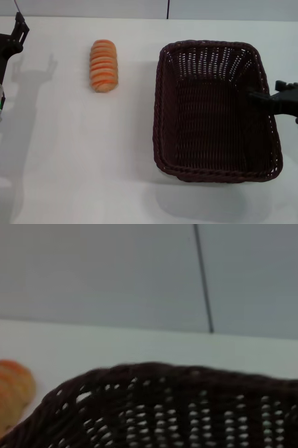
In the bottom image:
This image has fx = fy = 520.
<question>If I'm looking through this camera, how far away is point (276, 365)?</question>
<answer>About 475 millimeters.</answer>
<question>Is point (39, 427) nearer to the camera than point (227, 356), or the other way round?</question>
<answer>Point (39, 427).</answer>
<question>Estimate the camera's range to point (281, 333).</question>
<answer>About 501 millimeters.</answer>
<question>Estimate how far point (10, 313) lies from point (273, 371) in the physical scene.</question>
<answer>About 336 millimeters.</answer>
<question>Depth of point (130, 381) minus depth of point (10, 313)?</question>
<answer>About -285 millimeters.</answer>
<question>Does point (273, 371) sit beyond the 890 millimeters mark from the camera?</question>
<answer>No.</answer>
